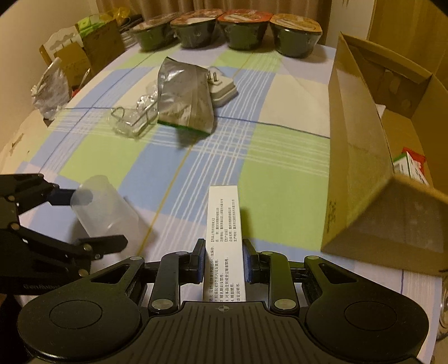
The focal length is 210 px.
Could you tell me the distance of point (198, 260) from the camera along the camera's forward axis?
0.329 ft

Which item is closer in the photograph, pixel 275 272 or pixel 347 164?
pixel 275 272

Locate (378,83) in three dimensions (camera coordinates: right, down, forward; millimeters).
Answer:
(295, -209, 273)

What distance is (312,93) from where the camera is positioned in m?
0.33

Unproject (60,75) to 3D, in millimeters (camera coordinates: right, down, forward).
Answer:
(-904, -660, 769)

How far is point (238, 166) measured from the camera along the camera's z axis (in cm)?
24.9

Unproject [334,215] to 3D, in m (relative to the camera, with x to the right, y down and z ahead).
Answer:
(0.104, 0.020, 0.173)

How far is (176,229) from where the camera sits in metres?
0.21

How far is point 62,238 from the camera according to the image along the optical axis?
0.21m

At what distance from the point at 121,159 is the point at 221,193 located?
190 millimetres

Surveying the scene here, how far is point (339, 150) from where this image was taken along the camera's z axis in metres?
0.20

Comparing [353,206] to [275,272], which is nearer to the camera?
[275,272]

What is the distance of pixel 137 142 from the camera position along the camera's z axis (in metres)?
0.29

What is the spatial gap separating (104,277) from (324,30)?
1.58 metres

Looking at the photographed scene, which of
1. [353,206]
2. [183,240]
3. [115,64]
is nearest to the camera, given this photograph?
[353,206]

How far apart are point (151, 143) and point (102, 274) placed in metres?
0.24

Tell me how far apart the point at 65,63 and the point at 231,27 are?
3.546 ft

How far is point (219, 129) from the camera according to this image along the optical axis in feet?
0.94

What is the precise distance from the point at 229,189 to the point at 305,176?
121 millimetres

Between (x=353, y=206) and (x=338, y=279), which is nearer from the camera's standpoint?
(x=338, y=279)

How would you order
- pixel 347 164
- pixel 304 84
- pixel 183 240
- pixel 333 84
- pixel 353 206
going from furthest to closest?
1. pixel 304 84
2. pixel 333 84
3. pixel 183 240
4. pixel 347 164
5. pixel 353 206

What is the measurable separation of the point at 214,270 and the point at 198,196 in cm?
12.6

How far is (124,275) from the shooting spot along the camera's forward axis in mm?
70
